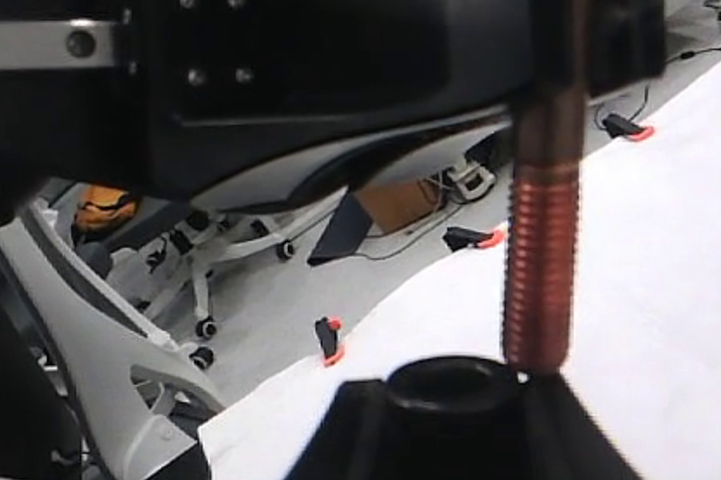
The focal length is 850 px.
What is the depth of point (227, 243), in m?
3.056
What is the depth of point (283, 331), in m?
2.411
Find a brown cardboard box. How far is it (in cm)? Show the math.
Pixel: (401, 203)
Opposite edges: (368, 211), (438, 202)
Size in pixels = √((438 - 368)² + (211 - 202)²) = 71 px
Physical size ≈ 22.1 cm
Distance from the camera = focal length × physical size / size in pixels = 850 × 22.1 / 71 = 264.6 cm
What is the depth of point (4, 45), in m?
0.152
